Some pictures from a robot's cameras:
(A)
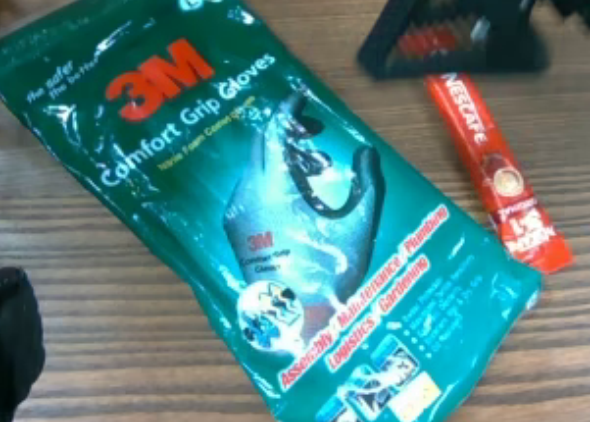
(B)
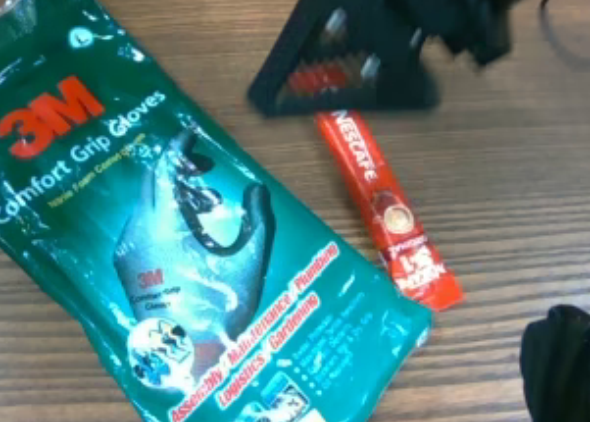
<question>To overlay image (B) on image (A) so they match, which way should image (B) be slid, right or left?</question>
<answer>Right</answer>
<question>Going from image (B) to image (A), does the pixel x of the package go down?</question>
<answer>No</answer>
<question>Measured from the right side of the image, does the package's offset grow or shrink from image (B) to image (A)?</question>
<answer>Shrink</answer>
